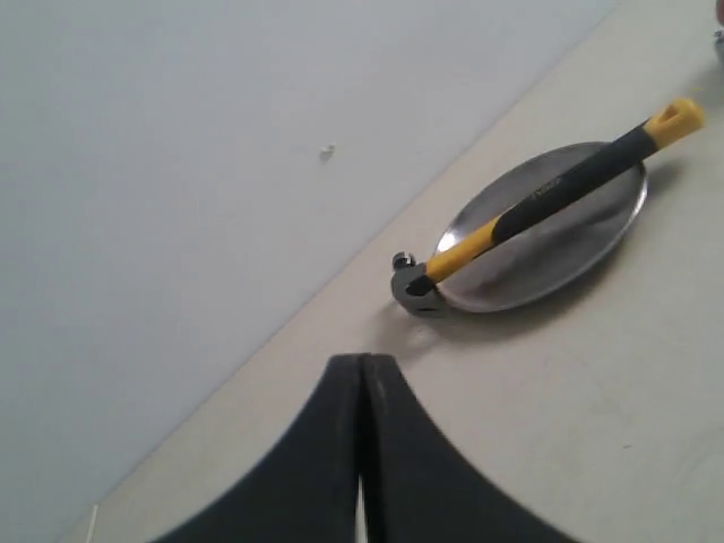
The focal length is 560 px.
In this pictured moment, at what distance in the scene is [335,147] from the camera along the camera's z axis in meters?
0.666

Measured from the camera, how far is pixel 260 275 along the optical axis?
679 mm

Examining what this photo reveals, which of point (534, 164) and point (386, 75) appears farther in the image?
point (386, 75)

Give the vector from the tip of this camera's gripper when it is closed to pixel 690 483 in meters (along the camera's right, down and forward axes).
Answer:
(0.151, 0.078, 0.140)

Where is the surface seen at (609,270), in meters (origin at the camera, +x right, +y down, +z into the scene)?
(0.176, 0.017, 0.397)

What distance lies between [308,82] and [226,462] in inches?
16.34

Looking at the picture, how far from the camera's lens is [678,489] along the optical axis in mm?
262

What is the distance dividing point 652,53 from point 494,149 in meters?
0.186

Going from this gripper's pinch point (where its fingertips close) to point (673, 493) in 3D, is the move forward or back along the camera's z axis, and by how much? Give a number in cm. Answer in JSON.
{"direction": "forward", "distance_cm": 14.3}

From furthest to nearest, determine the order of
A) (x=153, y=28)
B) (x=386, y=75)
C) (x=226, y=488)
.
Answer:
(x=386, y=75), (x=153, y=28), (x=226, y=488)

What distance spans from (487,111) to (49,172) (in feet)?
1.683

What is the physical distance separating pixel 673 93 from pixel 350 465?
541 millimetres

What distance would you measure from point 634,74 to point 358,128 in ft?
0.987

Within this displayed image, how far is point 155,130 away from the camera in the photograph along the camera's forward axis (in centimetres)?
59.6

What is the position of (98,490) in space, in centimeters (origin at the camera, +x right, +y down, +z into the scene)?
(-31.8, 29.7, 68.5)

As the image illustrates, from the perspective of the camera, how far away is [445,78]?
2.264ft

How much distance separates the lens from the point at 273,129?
2.090ft

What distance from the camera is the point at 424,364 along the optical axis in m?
0.456

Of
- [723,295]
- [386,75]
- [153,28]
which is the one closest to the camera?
[723,295]

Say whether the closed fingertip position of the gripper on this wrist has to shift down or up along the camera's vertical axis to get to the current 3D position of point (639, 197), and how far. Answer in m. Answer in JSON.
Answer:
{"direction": "up", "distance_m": 0.067}

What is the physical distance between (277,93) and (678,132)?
1.320 ft

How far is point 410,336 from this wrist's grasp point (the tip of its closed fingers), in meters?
0.385

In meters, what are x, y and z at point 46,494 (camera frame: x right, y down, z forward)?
(-0.371, 0.294, 0.666)

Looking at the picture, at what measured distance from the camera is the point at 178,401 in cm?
68.7

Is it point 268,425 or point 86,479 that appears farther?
point 86,479

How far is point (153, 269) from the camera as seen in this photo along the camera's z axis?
0.635 meters

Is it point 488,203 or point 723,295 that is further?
point 488,203
